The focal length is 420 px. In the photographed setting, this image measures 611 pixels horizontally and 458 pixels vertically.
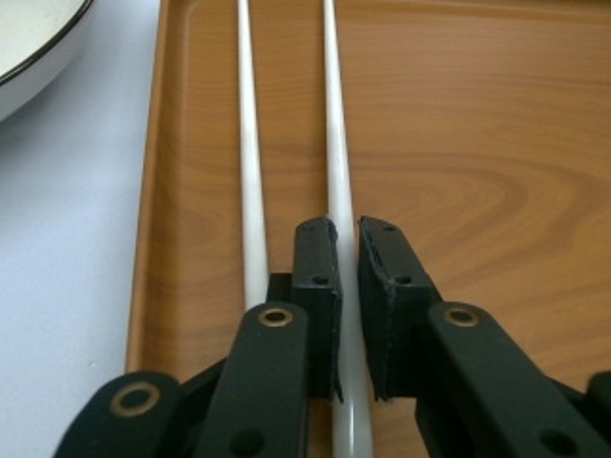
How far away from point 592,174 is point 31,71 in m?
0.183

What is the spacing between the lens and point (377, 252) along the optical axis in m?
0.086

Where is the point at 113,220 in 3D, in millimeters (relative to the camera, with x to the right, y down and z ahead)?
(-55, -2, 118)

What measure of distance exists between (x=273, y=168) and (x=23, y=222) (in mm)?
73

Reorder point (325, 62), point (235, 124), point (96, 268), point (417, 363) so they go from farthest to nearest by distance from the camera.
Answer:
point (325, 62) > point (235, 124) > point (96, 268) > point (417, 363)

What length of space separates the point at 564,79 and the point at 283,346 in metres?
0.188

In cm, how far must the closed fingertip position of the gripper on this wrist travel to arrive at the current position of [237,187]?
3.8

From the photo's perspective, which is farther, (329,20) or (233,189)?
(329,20)

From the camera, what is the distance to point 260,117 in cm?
14.4

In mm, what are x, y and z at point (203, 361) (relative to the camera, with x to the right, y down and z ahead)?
(-24, 32, 99)

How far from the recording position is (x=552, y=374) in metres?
0.109

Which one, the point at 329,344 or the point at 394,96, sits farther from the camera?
the point at 394,96

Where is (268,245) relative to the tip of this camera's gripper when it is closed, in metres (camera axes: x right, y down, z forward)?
(-0.019, -0.003, 0.004)

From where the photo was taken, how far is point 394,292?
74 millimetres

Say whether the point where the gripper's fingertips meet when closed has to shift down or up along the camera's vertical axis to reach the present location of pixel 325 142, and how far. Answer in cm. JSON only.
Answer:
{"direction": "up", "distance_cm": 3.7}

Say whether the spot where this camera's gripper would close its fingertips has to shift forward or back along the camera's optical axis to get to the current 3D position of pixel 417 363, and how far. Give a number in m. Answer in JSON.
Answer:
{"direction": "back", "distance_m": 0.038}

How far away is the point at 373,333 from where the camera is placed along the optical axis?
83mm

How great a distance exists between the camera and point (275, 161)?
134 mm

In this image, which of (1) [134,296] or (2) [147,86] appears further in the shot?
(2) [147,86]

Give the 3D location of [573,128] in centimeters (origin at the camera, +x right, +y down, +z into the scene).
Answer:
(10.7, -4.0, 16.5)

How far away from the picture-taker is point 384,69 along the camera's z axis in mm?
168

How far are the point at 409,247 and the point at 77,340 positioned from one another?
3.22 inches

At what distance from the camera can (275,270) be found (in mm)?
114

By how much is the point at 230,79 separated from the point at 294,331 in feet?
0.377

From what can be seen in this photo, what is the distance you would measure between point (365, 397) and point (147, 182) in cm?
7.6

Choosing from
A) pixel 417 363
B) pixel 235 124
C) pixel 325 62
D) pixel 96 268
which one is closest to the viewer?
pixel 417 363

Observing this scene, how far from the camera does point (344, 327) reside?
9.0 cm
